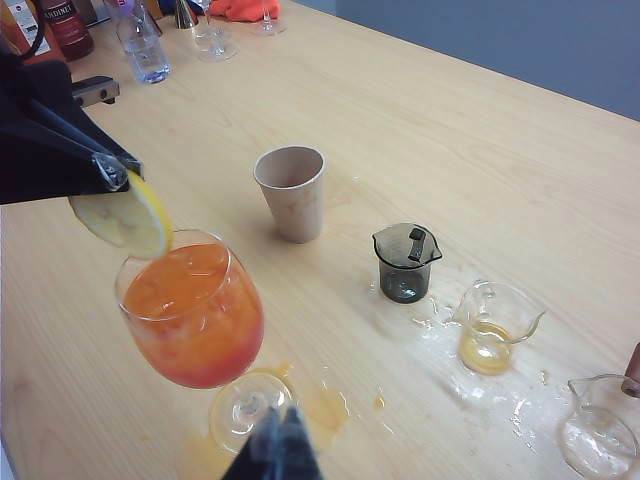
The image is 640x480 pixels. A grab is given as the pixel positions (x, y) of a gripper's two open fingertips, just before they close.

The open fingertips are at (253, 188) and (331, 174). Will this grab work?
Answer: Yes

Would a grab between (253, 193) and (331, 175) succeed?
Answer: Yes

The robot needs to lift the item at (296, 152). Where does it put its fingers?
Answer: [[252, 193], [333, 177]]

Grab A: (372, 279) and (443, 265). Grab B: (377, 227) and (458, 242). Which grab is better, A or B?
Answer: A

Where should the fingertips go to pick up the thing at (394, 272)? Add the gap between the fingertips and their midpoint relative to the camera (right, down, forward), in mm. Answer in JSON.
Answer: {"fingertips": [[362, 261], [449, 265]], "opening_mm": 86, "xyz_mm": [79, 25, 453]}

